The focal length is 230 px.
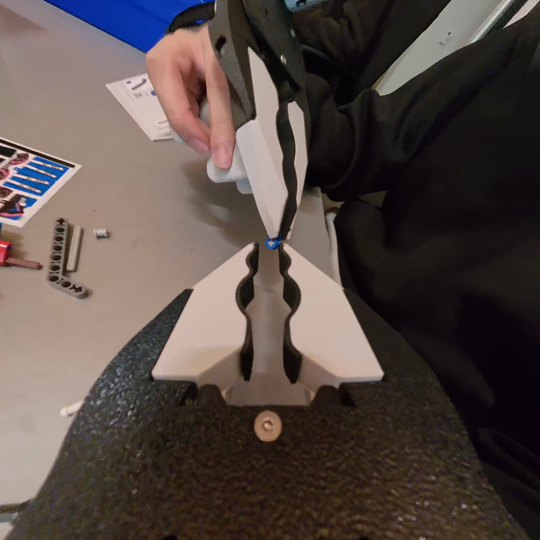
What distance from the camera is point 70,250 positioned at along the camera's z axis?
0.166 metres

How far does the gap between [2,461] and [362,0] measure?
47.63 inches

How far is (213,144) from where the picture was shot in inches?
5.65

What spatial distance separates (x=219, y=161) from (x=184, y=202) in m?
0.107

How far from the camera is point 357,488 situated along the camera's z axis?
4.1 cm

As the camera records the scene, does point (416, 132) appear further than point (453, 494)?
Yes

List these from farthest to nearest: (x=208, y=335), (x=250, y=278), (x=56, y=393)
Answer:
(x=56, y=393), (x=250, y=278), (x=208, y=335)

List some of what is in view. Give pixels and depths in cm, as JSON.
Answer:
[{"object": "desk", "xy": [146, 292], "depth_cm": 17.4}]

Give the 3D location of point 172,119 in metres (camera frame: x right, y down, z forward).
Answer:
(-0.064, -0.099, 0.149)

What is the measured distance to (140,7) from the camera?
30.9 centimetres

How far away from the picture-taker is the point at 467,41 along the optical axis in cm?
279.0

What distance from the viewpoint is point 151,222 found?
20.7 cm

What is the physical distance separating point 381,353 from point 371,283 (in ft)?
0.790

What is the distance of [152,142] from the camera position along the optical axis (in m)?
0.259

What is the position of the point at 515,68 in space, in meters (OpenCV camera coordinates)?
(0.246, -0.202, 0.227)

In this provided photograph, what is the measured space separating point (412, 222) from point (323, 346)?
27.7cm

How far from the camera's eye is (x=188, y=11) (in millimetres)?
141

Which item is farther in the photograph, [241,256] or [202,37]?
[202,37]
